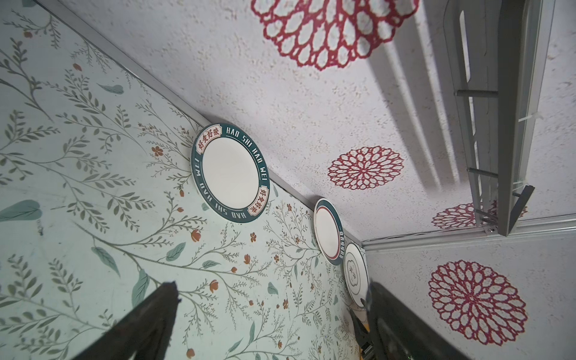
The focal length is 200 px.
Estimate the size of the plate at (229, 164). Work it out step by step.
Actual span ≈ 17.7 cm
Opposite edges: (209, 125), (251, 220)
Span in the image = √((251 − 209)² + (220 − 125)²) = 104 px
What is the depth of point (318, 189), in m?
0.591
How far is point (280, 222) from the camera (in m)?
0.455
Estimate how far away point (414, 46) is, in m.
0.272
